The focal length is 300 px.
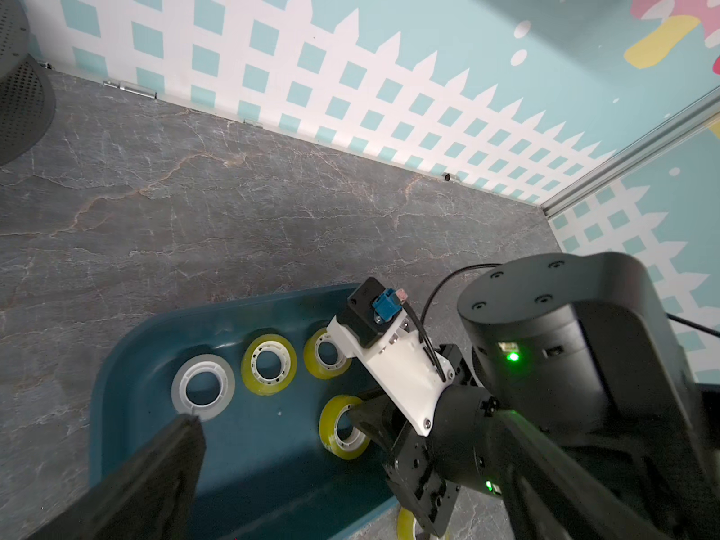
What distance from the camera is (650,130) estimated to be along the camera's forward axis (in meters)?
0.61

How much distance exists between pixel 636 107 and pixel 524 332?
0.66m

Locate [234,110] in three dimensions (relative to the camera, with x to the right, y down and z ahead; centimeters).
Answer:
(-17.9, -21.3, 41.3)

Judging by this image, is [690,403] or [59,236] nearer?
[690,403]

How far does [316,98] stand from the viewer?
0.42 meters

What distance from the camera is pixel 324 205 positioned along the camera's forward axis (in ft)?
1.31

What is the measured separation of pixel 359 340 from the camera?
0.20 metres

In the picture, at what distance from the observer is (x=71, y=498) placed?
7.52 inches

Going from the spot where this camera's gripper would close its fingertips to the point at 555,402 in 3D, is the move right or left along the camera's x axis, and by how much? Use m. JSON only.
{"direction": "right", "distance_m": 0.083}

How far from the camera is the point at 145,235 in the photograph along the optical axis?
276 millimetres

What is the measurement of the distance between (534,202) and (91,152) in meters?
0.85

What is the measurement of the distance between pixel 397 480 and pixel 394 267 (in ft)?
0.86

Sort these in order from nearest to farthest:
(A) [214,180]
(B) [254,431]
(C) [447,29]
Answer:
(B) [254,431] → (A) [214,180] → (C) [447,29]

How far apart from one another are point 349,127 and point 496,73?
0.22 m

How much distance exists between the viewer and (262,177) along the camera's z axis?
0.37 m

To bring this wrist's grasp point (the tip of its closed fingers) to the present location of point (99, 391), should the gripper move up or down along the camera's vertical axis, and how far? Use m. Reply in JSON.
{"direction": "down", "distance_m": 0.019}

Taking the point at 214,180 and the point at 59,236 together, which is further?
the point at 214,180

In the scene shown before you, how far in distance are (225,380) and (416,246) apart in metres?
0.31

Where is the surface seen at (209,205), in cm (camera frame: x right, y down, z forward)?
(-16.6, -6.6, 32.0)

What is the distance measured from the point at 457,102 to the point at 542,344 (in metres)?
0.45

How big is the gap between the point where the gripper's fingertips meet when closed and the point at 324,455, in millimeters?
212

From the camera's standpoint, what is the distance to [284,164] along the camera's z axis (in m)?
0.40

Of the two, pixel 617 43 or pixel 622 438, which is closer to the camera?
pixel 622 438

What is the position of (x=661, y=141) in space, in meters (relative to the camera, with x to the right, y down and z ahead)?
(0.567, -0.228, 0.600)

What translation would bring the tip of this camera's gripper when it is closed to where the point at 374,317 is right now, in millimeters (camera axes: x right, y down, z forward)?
(15, -20, 97)

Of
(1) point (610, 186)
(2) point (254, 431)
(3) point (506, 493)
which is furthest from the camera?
(1) point (610, 186)

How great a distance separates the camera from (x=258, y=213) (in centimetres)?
34.7
